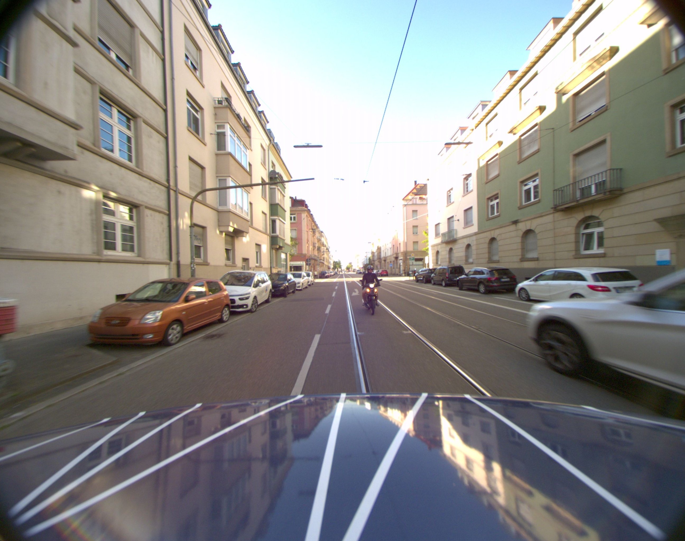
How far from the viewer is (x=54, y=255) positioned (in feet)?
20.6

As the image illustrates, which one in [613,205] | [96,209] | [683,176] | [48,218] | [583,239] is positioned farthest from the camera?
[583,239]

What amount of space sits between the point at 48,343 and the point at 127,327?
8.80ft

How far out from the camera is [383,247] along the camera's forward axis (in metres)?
71.7

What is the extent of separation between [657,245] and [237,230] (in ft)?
66.4

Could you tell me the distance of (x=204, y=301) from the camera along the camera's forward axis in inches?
268

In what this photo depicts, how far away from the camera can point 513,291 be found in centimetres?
1377

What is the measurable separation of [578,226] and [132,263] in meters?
20.4

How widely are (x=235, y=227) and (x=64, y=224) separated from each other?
8903 mm

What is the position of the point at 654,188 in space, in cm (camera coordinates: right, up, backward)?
(1226, 333, -949)

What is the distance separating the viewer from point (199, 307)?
21.2 feet

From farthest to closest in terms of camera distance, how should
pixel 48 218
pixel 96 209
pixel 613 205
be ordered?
pixel 613 205
pixel 96 209
pixel 48 218

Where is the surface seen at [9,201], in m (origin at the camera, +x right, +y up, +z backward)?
(-7.60, 1.64, -5.47)

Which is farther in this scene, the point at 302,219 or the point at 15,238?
the point at 302,219

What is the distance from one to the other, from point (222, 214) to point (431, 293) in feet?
47.2

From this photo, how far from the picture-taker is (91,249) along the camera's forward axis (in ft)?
23.6

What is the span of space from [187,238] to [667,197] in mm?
20077

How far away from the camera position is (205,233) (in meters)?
13.2

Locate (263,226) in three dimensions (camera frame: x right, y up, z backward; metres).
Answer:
(-7.83, 4.56, -23.50)

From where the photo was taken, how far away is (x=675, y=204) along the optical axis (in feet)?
29.4

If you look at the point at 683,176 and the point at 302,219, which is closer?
the point at 683,176

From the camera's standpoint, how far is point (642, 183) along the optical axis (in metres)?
9.98

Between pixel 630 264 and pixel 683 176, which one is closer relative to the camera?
pixel 683 176
